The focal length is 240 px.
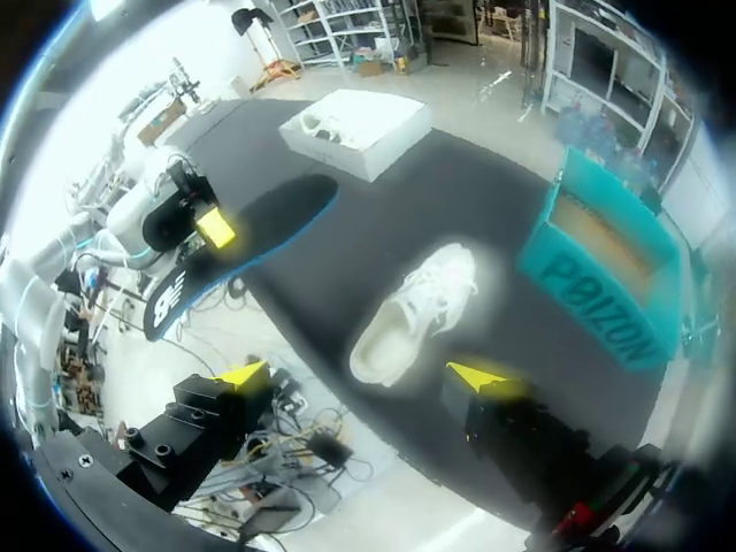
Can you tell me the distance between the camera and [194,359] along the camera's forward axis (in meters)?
1.391

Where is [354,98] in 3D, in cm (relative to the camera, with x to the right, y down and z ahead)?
(-1.8, -62.2, 66.9)

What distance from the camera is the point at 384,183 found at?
564 mm

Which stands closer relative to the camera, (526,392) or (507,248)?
(526,392)

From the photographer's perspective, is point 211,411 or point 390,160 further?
point 390,160

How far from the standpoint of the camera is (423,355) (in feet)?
1.302

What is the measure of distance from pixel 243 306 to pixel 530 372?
1547mm

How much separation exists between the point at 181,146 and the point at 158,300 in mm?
1871

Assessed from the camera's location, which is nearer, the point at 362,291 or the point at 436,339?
the point at 436,339

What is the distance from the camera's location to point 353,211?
1.812 feet

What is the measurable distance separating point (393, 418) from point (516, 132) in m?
2.386

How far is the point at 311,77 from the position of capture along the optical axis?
3.031 metres

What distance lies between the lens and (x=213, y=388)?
68 mm

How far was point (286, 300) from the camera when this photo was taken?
503mm

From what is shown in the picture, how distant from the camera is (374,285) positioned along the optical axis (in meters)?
0.469

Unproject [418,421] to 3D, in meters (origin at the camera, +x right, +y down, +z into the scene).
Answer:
(0.099, 0.243, 0.355)

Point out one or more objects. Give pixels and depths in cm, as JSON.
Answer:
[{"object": "sneaker", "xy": [313, 122], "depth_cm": 62.9}, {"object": "box", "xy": [380, 143], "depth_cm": 50.6}]

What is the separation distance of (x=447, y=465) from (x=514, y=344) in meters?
0.246
